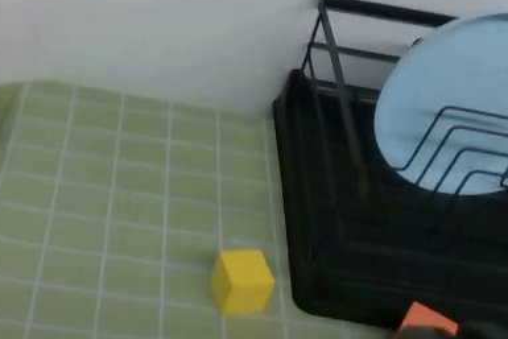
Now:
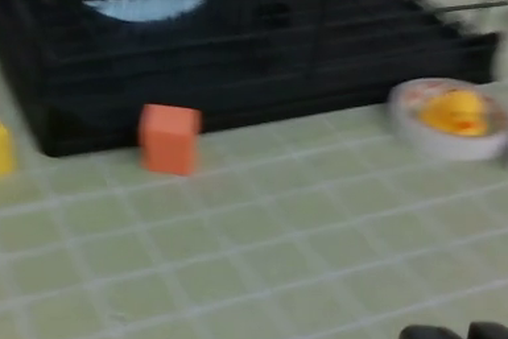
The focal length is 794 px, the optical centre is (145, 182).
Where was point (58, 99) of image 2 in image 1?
[328, 261]
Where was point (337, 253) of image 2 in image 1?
out of view
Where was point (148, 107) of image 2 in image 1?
[415, 305]
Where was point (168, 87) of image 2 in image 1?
[437, 280]
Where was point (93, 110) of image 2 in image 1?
[357, 285]
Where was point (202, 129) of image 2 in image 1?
hidden
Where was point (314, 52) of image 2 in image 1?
out of view
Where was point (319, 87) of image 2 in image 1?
out of view
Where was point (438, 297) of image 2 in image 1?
out of view
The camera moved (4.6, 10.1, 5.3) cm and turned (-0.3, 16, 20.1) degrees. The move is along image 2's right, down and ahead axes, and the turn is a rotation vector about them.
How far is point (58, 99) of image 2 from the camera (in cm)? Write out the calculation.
In image 1: (328, 261)
Lens distortion: small
With the camera's turn undone = (328, 261) rotated by (0.3, -16, -20.1) degrees = (122, 227)
Parallax in y = 227 - 99 = 128 px
Pixels from centre = 227 - 182 = 45 px
Depth = (focal length * move down - pixels from centre * move ahead) / parallax = (794 * 10.1 - 45 * 5.3) / 128 = (8019.4 - 238.5) / 128 = 7780.9 / 128 = 60.8 cm
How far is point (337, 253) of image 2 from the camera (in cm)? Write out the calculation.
In image 1: out of view, so can't triangulate
Depth by eye: about 52.3 cm
